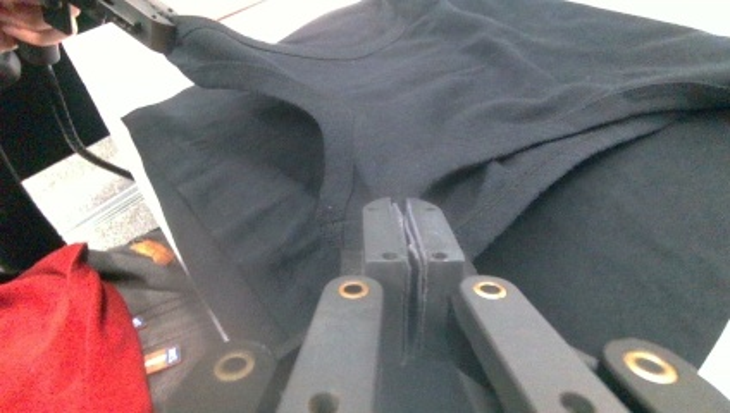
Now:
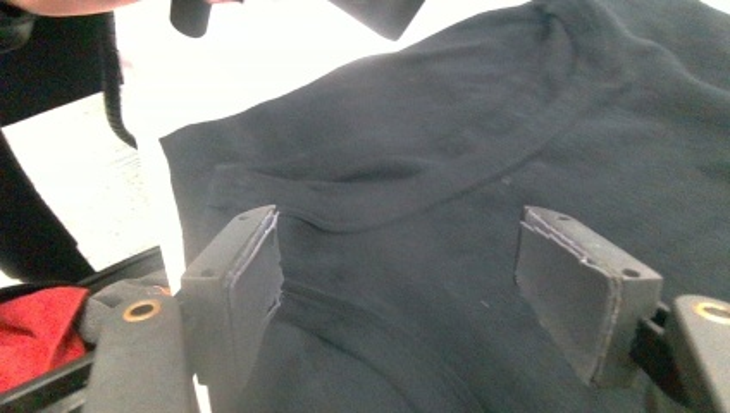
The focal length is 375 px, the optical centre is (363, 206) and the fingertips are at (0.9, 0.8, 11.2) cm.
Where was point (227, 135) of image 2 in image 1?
[167, 114]
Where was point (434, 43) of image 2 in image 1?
[308, 29]
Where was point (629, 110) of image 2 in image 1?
[423, 34]
